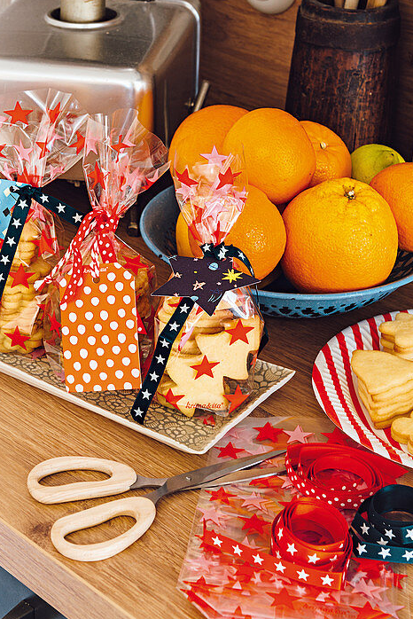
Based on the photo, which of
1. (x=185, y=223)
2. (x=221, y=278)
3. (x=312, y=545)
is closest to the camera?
(x=312, y=545)

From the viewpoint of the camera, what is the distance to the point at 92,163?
0.64 metres

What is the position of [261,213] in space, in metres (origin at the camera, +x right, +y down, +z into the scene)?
(0.05, -0.08, 0.71)

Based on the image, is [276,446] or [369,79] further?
[369,79]

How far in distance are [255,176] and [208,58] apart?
480 mm

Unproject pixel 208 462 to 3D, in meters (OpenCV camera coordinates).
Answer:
(0.00, 0.11, 0.62)

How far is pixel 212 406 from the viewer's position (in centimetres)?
64

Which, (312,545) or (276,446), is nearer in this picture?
(312,545)

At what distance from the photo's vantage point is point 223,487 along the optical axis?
0.60 meters

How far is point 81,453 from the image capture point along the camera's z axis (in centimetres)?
62

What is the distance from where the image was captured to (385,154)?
87 cm

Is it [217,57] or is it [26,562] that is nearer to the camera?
[26,562]

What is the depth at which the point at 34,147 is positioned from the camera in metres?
0.66

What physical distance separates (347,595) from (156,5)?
71 centimetres

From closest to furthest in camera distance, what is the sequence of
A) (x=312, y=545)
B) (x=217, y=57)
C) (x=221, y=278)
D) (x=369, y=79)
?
(x=312, y=545), (x=221, y=278), (x=369, y=79), (x=217, y=57)

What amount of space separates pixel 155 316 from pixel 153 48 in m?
0.35

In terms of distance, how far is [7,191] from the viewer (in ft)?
2.16

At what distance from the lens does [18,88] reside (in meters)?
0.83

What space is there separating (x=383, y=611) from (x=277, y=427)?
173 millimetres

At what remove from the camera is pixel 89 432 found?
2.12 feet

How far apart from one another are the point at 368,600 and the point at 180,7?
71 centimetres

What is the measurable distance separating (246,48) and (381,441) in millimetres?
661

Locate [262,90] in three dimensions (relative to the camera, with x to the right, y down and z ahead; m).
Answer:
(0.08, -0.30, 1.13)
